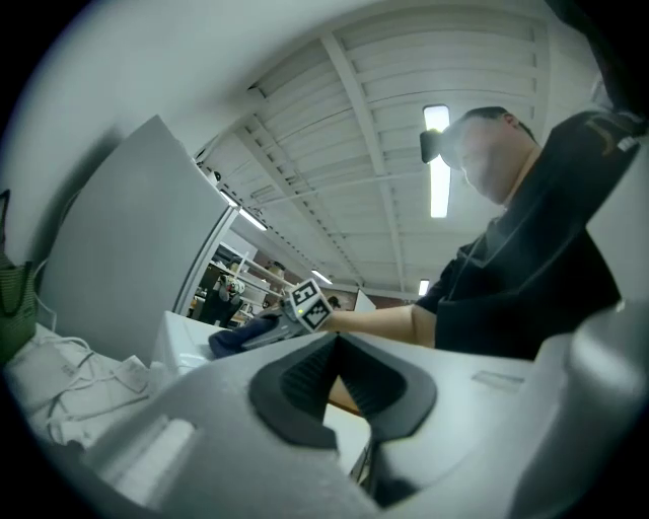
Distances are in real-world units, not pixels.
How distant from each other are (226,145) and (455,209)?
3492 mm

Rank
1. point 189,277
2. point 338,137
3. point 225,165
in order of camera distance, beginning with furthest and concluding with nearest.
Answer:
point 225,165
point 338,137
point 189,277

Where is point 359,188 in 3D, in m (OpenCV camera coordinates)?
(0.413, -0.947, 2.009)

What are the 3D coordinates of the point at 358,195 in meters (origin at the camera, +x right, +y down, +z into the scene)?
(0.417, -0.886, 2.121)

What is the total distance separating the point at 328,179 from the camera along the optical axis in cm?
202.4

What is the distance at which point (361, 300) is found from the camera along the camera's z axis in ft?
6.997

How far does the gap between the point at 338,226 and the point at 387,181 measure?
147.9cm

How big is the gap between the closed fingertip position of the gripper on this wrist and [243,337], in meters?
0.228

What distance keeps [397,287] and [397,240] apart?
2.582 meters

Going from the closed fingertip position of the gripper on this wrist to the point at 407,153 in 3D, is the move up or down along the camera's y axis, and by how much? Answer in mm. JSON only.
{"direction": "up", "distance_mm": 1153}

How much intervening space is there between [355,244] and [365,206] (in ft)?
3.854

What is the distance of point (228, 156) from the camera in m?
1.982

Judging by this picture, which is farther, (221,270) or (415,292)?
(415,292)

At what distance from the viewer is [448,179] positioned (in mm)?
1065

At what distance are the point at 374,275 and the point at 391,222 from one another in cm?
259.3

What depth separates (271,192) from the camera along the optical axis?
2536mm

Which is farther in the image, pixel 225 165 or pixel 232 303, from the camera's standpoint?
pixel 225 165

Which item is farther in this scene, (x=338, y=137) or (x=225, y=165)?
(x=225, y=165)

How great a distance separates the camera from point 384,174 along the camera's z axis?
1.490 metres

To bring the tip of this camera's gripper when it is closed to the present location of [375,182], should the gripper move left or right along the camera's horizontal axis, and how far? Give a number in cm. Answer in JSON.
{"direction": "right", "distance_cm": 59.3}

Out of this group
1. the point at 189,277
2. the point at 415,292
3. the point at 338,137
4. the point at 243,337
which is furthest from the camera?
the point at 415,292

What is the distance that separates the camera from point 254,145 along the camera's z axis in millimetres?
1683

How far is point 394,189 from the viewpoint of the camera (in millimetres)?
1840

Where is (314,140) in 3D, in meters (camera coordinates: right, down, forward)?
(-0.174, -1.356, 1.542)

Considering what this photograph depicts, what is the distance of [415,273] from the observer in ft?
11.814

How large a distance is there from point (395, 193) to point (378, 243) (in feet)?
4.233

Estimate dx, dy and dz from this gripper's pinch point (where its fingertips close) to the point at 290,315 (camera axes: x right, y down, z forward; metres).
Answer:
(-0.085, 0.065, 0.175)
